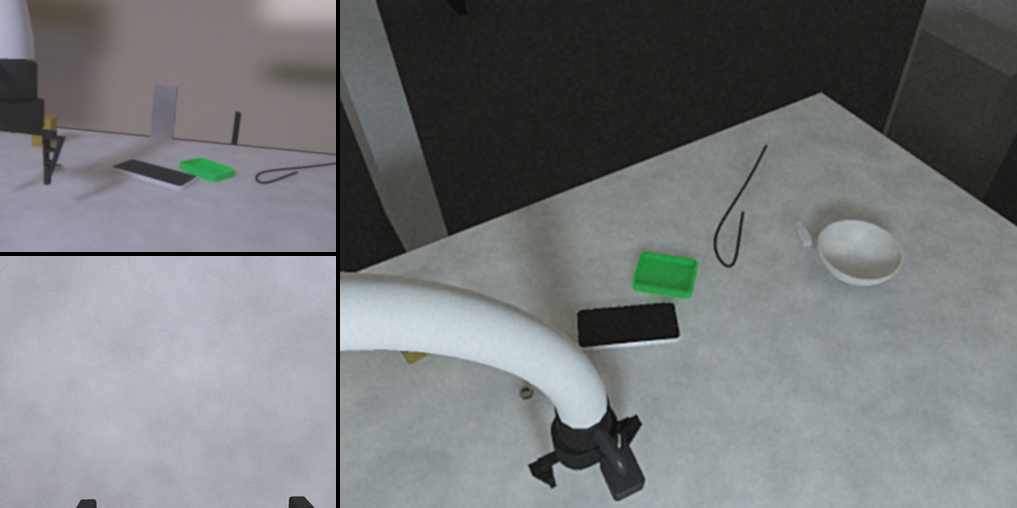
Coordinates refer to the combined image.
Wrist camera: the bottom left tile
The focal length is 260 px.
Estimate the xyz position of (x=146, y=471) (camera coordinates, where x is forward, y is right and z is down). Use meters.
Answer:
(0.151, -0.012, 0.052)

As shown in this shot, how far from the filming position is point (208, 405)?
14.4 cm

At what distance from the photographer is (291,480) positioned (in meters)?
0.152

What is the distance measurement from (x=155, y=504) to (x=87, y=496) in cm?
4.1

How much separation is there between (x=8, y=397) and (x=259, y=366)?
0.140 meters

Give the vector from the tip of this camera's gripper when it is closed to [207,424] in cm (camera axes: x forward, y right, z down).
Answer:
(3.6, 1.2, -2.8)

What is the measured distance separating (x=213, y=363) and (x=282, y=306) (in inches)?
1.84

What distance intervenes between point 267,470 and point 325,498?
40mm

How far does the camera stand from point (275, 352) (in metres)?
0.140

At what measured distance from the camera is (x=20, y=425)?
0.146m

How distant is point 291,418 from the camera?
146 millimetres

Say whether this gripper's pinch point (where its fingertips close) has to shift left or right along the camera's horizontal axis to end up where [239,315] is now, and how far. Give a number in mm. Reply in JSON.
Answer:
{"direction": "right", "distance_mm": 27}

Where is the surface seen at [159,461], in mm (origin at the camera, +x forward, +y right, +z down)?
(150, -5, 46)

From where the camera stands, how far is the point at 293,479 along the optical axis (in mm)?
152

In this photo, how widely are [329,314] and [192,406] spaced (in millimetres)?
87

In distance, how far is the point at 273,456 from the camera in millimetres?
149

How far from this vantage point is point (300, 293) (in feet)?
0.442

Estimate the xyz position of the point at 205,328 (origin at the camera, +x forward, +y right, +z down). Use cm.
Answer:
(13.8, 2.0, -2.9)

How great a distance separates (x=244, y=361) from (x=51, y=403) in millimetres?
109

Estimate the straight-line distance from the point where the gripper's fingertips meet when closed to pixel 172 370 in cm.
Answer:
6.7

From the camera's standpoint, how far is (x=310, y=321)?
137 mm
